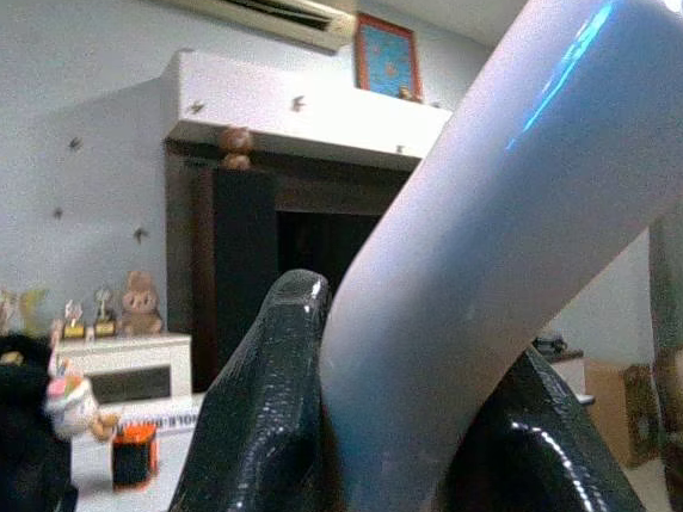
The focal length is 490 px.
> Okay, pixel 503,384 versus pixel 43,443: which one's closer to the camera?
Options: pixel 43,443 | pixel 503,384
pixel 503,384
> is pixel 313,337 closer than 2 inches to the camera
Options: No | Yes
No
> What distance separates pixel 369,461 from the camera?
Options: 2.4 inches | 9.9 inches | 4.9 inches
2.4 inches
